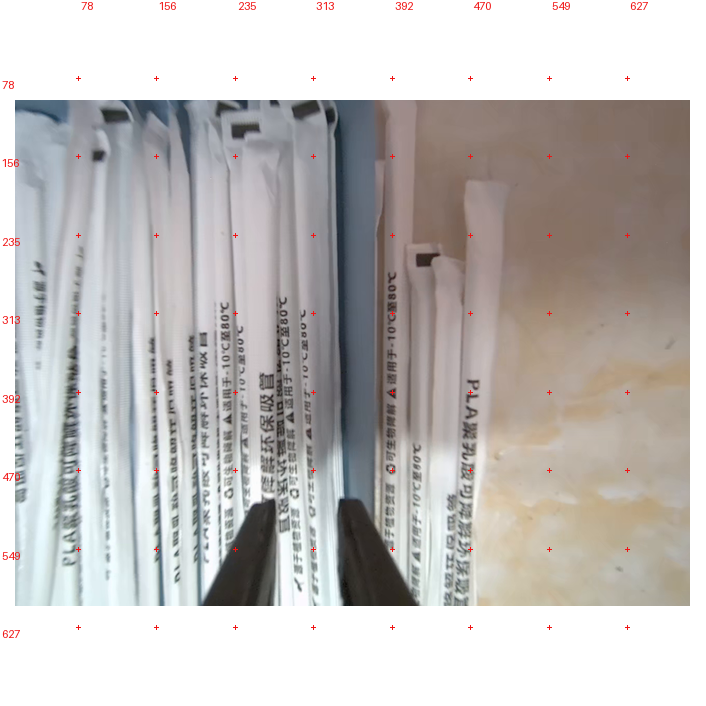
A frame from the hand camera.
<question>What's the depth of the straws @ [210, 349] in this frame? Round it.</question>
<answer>5 inches</answer>
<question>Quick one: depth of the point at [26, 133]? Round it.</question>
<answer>4 inches</answer>
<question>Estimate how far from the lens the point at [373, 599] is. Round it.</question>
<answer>3 inches</answer>
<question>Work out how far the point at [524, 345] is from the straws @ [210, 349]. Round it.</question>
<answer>5 inches</answer>
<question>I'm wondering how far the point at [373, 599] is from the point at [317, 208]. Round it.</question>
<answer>4 inches</answer>
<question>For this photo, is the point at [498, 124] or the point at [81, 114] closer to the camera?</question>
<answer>The point at [81, 114]</answer>
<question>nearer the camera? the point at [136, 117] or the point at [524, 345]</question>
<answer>The point at [136, 117]</answer>
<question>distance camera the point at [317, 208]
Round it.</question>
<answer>5 inches</answer>
